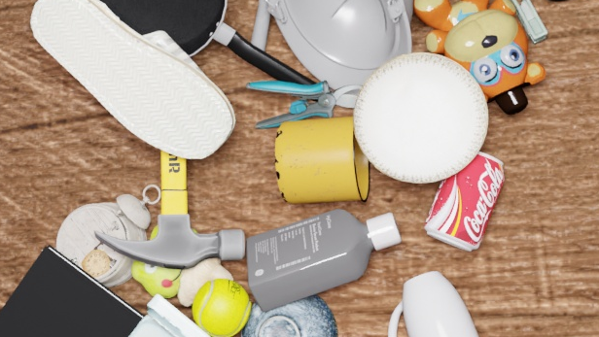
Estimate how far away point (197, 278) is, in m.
1.036
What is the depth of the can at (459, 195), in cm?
99.9
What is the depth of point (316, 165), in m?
0.988
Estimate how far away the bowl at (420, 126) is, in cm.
99.7
